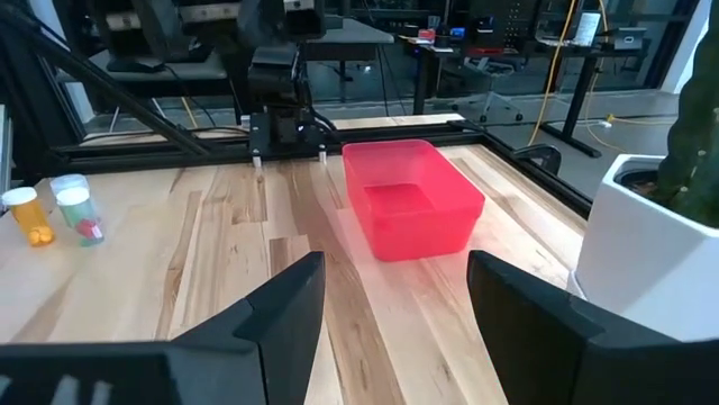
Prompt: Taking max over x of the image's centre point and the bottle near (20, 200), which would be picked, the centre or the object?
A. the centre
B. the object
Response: A

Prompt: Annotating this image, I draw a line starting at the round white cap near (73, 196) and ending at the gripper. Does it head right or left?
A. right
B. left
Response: A

